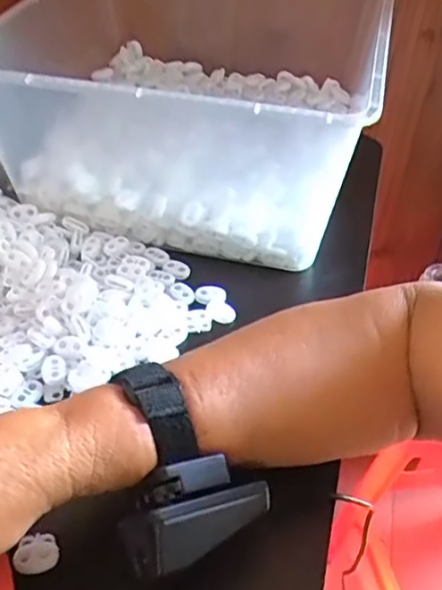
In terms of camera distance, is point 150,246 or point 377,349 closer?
point 377,349

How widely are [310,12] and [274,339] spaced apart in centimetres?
43.2

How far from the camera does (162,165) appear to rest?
524 millimetres

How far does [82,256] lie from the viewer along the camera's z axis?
0.47 metres

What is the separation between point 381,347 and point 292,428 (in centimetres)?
6.4

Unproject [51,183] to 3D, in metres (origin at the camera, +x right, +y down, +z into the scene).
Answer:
(-0.137, -0.090, 0.490)

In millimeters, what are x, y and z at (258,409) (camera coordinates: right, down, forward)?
(18, 56, 292)

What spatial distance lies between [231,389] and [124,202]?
0.23 metres

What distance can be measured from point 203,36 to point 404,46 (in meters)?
0.23

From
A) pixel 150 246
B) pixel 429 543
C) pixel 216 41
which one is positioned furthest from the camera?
pixel 429 543

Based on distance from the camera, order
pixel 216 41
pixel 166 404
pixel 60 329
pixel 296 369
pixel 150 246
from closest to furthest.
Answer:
pixel 166 404 < pixel 296 369 < pixel 60 329 < pixel 150 246 < pixel 216 41

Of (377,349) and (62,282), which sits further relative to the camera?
(62,282)

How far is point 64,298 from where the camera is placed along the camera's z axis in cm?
42.2

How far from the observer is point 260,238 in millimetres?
467

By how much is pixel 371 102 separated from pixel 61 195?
0.25 metres

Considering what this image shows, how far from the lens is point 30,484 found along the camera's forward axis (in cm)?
24.0

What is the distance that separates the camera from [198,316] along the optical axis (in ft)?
1.42

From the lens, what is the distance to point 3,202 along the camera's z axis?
49.0 centimetres

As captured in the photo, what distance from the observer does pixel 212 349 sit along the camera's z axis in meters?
0.31

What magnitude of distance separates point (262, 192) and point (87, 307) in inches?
7.05

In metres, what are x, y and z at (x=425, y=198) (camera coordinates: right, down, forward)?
(0.342, -0.161, 1.022)

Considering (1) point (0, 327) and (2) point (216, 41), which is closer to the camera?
(1) point (0, 327)

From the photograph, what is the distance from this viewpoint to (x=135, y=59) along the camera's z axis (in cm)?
63.1
